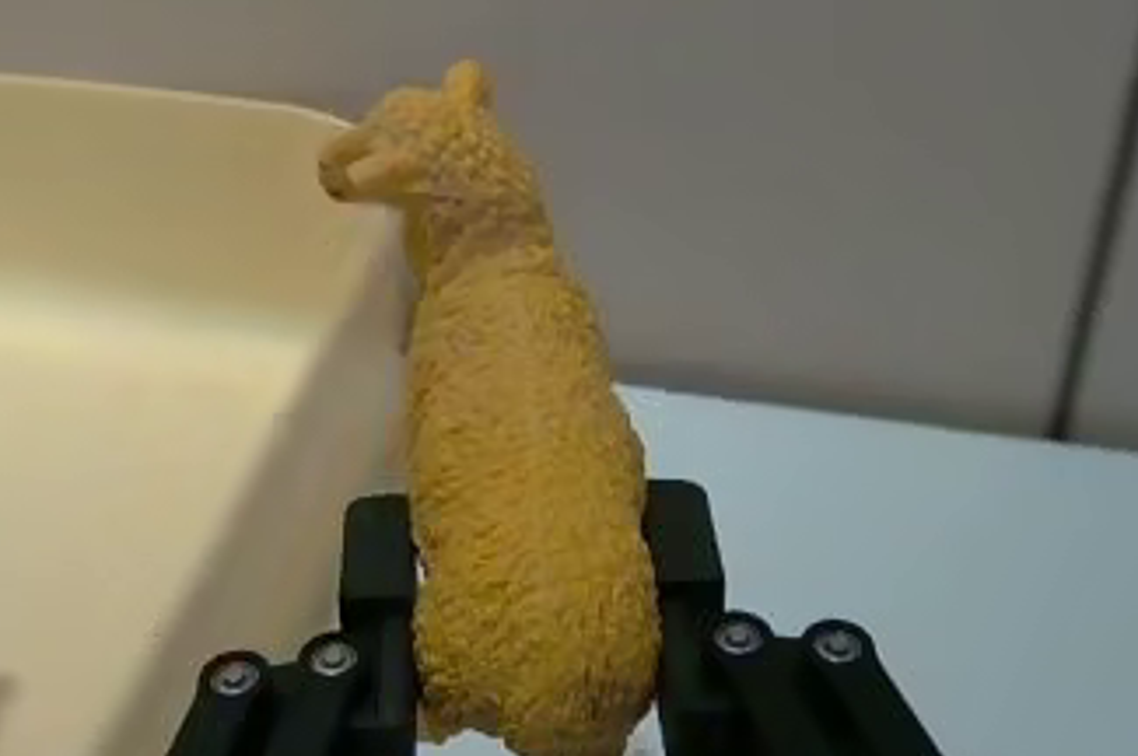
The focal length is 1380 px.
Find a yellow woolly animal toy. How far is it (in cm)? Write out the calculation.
Location: (516, 421)
Opposite edges: (408, 461), (628, 420)
Size in pixels = √((628 − 408)² + (461 − 420)²) = 224 px
Physical size ≈ 2.7 cm
Distance from the camera = focal length × physical size ÷ size in pixels = 1380 × 2.7 ÷ 224 = 16.6 cm
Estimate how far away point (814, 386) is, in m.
0.39
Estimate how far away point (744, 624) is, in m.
0.15
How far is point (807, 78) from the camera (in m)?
0.33
